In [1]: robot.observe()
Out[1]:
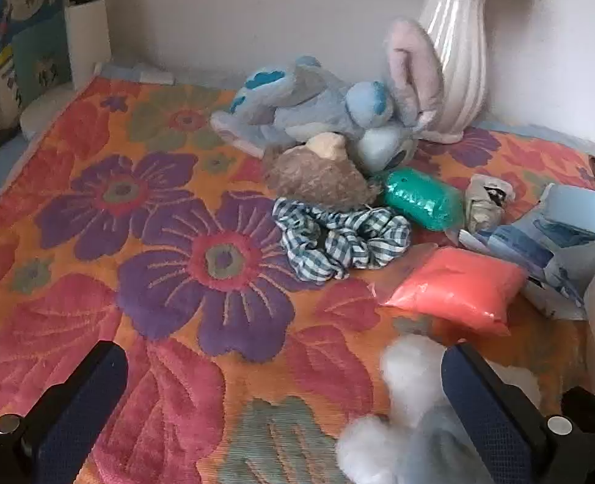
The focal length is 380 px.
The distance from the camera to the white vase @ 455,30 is 25 centimeters.
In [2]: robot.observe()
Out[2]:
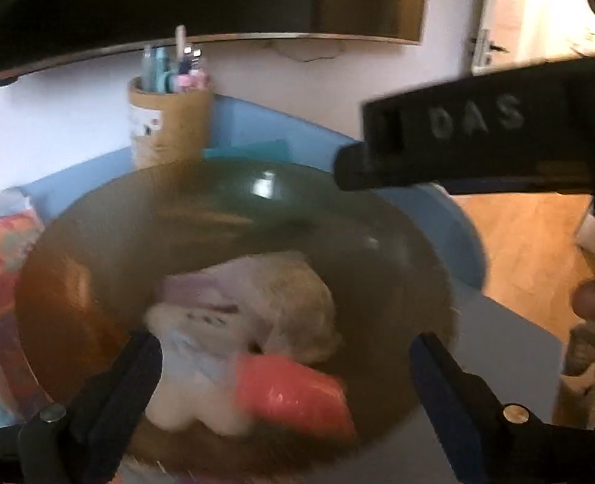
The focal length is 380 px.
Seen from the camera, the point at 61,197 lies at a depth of 38 centimeters.
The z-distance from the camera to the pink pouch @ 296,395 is 17 centimeters.
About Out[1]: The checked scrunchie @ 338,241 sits 18 centimeters from the camera.
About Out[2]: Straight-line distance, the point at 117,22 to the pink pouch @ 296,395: 37 centimeters.
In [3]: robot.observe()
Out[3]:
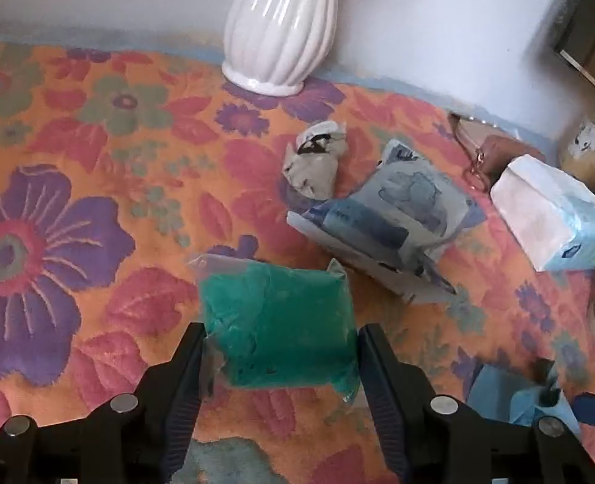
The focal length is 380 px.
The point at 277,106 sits 28 centimeters from the camera.
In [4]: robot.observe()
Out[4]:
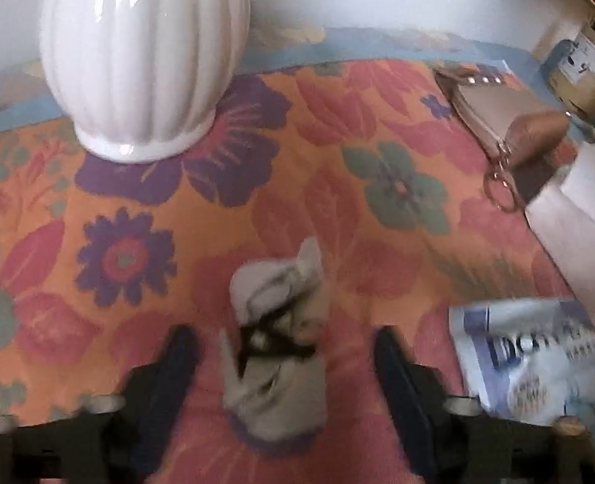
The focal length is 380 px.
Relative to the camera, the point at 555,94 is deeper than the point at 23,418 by 33 centimeters.
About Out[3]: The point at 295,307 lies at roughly 11 centimeters from the camera.
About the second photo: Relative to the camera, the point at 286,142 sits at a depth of 43 centimeters.
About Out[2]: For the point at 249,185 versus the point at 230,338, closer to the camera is the point at 230,338.
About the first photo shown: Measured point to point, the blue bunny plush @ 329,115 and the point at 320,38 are 25 centimeters apart.
